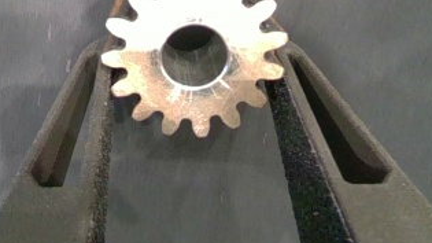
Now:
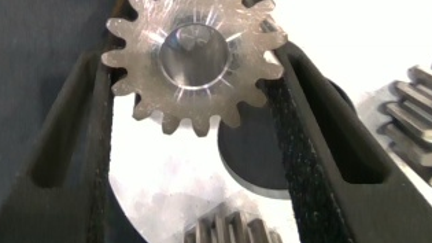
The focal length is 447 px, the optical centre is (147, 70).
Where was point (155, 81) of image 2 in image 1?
moved
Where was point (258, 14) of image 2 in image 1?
moved
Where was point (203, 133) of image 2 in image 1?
moved
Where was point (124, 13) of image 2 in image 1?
on the gripper
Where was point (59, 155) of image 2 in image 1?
on the gripper
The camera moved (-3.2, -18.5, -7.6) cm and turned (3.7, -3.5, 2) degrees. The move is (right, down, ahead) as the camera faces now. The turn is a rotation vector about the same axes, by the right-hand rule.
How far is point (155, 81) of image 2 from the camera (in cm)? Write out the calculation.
Same point in image 1: it moved, so can't triangulate
Estimated depth ≈ 10.6 cm
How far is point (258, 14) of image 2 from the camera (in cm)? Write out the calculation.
Same point in image 1: it moved, so can't triangulate
Estimated depth ≈ 9.9 cm
